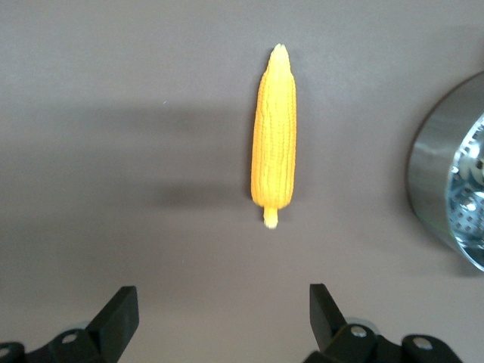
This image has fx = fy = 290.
[request] how far ahead of the gripper tips is the corn along its axis
[reply] roughly 15.6 cm
[request] To have my jaws aim straight at the corn, which way in my camera view: up or down?
[reply] up
[request] How far sideways must you move the gripper to be aligned with the corn?
[reply] 4.5 cm right
